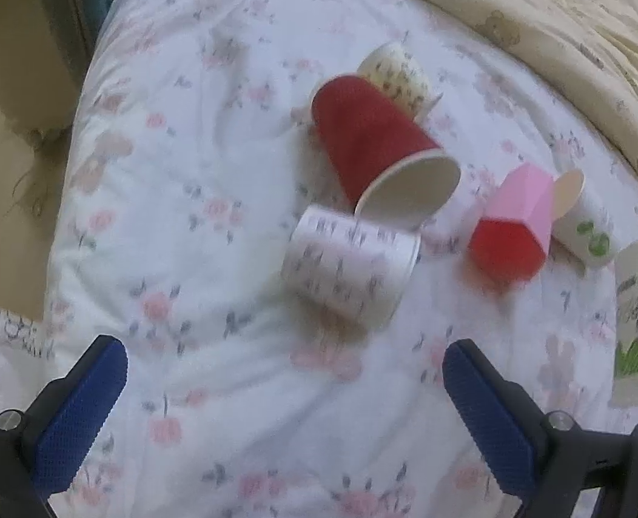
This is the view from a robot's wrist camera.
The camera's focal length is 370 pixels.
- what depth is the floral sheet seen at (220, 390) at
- About 0.219 metres.
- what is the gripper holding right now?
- it isn't holding anything.
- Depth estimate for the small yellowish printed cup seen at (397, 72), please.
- About 0.308 metres.
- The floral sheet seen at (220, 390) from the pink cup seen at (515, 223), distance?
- About 0.232 metres.
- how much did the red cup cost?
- i can't tell what the red cup cost from a photo.
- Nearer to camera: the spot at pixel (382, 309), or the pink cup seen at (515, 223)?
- The spot at pixel (382, 309).
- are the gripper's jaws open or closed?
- they're open, with a wide gap between the two blue pads.
